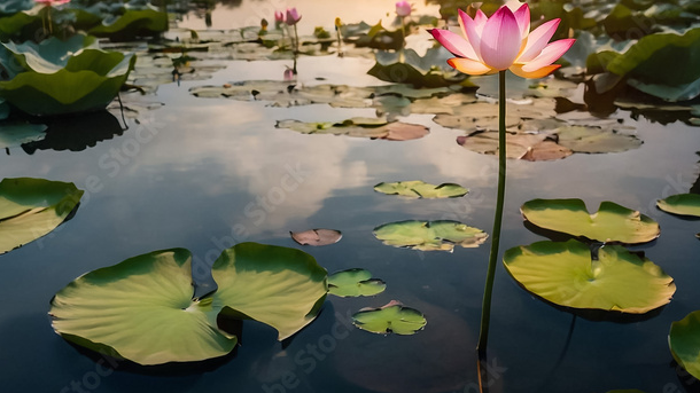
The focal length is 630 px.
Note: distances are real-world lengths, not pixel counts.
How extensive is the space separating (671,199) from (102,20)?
5.74m

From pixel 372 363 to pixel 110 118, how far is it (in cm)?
253

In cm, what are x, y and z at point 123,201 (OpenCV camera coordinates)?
(-81, 1, 226)

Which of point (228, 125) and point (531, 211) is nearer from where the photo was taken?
point (531, 211)

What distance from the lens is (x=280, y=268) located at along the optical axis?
1694 millimetres

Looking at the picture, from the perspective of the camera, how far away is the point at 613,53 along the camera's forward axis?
381 cm

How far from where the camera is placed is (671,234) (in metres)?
1.99

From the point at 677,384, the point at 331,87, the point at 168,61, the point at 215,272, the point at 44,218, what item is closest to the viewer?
the point at 677,384

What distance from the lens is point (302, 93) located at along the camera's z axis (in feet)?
12.6

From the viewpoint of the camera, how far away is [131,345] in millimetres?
1403

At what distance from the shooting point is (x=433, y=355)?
4.71ft

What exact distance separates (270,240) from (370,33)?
3.93m

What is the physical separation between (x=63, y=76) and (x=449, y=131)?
1903 mm

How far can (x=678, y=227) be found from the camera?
2035 mm

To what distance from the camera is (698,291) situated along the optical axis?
1.68 metres

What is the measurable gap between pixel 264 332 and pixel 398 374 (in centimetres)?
35

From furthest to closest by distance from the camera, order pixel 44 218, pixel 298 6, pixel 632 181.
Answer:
pixel 298 6 > pixel 632 181 > pixel 44 218

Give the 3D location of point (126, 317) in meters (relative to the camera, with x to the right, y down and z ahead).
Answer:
(-0.53, 0.29, 1.50)

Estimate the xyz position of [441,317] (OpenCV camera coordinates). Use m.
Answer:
(0.23, 0.30, 1.57)

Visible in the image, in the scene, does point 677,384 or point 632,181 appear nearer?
point 677,384

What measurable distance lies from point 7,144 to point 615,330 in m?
2.61

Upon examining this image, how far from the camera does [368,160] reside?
8.72ft
